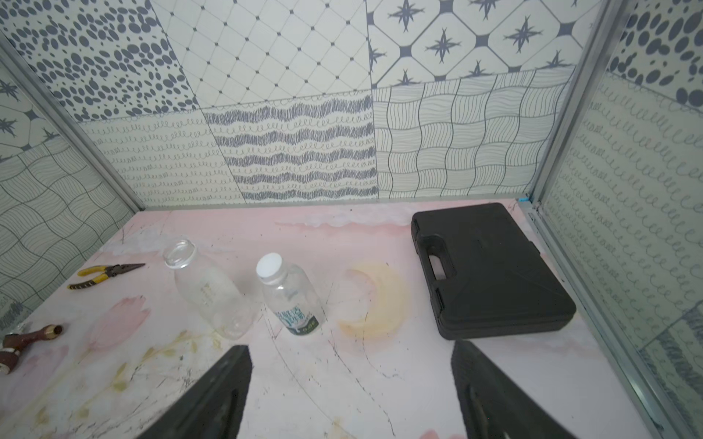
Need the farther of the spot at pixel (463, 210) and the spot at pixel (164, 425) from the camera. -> The more distant is the spot at pixel (463, 210).
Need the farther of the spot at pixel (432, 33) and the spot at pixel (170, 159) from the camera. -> The more distant is the spot at pixel (170, 159).
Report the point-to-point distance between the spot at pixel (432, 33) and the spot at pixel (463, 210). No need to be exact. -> 32 centimeters or so.
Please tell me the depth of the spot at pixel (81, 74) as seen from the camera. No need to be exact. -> Looks like 57 centimeters.
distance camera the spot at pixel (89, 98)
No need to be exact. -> I'd estimate 60 centimeters.
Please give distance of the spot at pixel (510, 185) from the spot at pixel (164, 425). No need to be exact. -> It comes to 74 centimeters.
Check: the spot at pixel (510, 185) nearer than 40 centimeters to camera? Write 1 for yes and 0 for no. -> 0
